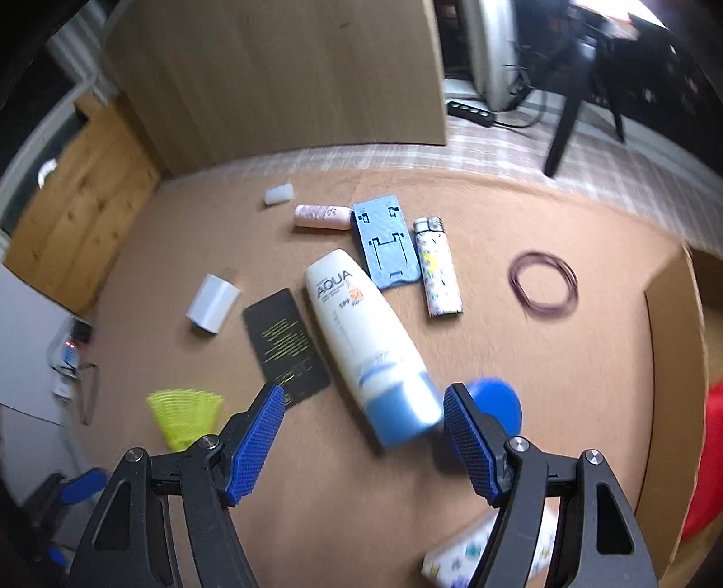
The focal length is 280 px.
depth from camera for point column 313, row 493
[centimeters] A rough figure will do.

I'd say 16 cm.

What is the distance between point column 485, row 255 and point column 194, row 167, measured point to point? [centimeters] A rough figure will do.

Around 53 cm, point to point.

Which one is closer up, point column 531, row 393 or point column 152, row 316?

Point column 531, row 393, it seems.

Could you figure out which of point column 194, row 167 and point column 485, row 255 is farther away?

That's point column 194, row 167.

